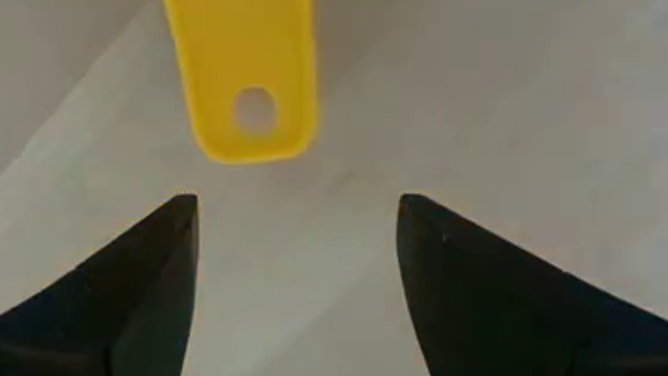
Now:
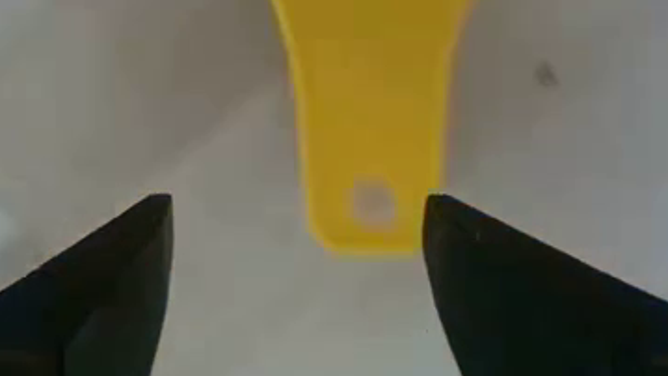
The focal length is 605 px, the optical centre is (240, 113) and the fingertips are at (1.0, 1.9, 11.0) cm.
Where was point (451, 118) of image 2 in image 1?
[321, 19]
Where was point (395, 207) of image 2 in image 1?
[277, 115]
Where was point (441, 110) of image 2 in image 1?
[303, 8]
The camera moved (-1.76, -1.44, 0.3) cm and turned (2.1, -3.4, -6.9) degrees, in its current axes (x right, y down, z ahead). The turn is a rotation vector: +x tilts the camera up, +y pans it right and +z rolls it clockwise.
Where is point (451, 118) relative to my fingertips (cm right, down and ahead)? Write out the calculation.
Same point in image 1: (321, 19)
Lens distortion: small
With the camera's turn undone = (321, 19) rotated by (-2.1, 3.4, 6.9) degrees = (367, 53)
Shift in x = 367 − 451 = -84 px
Pixels from centre = 367 − 240 = 127 px
Depth = (focal length × move right − pixels from centre × move ahead) / shift = (605 × (-1.76) − 127 × 0.3) / (-84) = (-1064.8 − 38.1) / (-84) = -1102.9 / (-84) = 13.1 cm
Right of the camera = (x − centre x) × depth / focal length = (451 − 240) × 13.1 / 605 = 4.6 cm
Down from the camera = (y − centre y) × depth / focal length = (118 − 113) × 13.1 / 605 = 0.1 cm
Offset = (right, down, depth) − fingertips = (4.6, 0.1, 13.1) − (1.0, 1.9, 11.0) = (3.6, -1.8, 2.1) cm
Would the fingertips close on that exact spot? no
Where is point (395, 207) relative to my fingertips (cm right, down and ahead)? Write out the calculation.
Same point in image 1: (277, 115)
Lens distortion: small
With the camera's turn undone = (277, 115) rotated by (-2.1, 3.4, 6.9) degrees = (311, 144)
Shift in x = 311 − 395 = -84 px
Pixels from centre = 311 − 240 = 71 px
Depth = (focal length × move right − pixels from centre × move ahead) / shift = (605 × (-1.76) − 71 × 0.3) / (-84) = (-1064.8 − 21.3) / (-84) = -1086.1 / (-84) = 12.9 cm
Right of the camera = (x − centre x) × depth / focal length = (395 − 240) × 12.9 / 605 = 3.3 cm
Down from the camera = (y − centre y) × depth / focal length = (207 − 113) × 12.9 / 605 = 2.0 cm
Offset = (right, down, depth) − fingertips = (3.3, 2.0, 12.9) − (1.0, 1.9, 11.0) = (2.3, 0.1, 1.9) cm
Would the fingertips close on that exact spot? no
